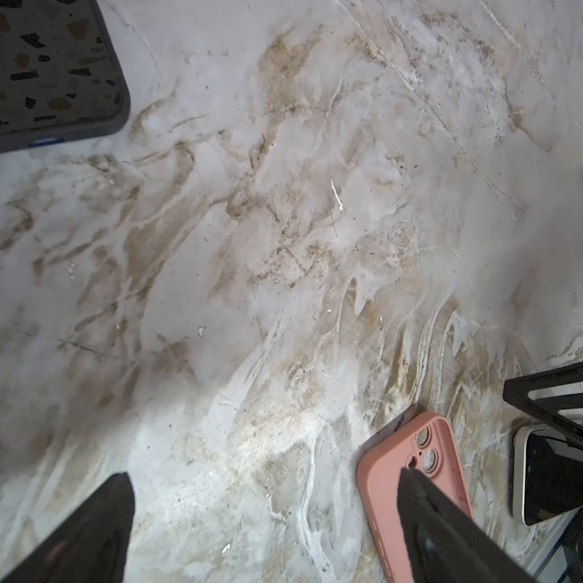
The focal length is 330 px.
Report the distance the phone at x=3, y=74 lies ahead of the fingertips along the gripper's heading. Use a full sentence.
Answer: The remaining forward travel before the fingers are even with the phone at x=3, y=74 is 83 millimetres.
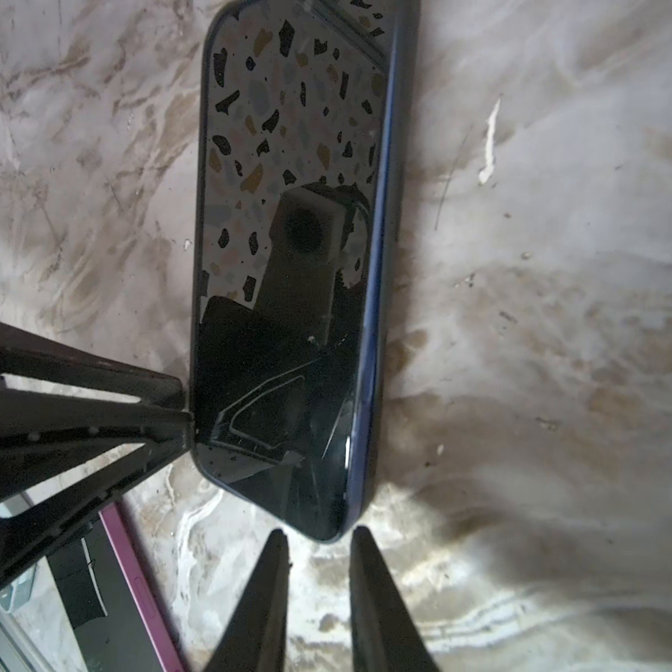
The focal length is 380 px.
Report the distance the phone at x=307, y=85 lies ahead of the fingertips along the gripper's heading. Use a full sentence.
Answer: The remaining forward travel before the fingers are even with the phone at x=307, y=85 is 64 millimetres.
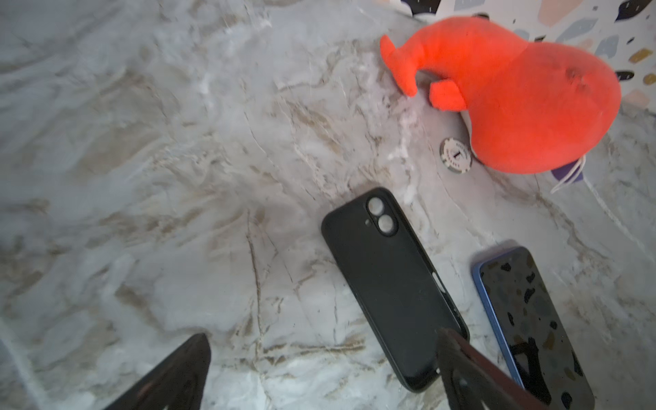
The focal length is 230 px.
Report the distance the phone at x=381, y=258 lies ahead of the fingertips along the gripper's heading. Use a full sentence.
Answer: The remaining forward travel before the fingers are even with the phone at x=381, y=258 is 106 millimetres.
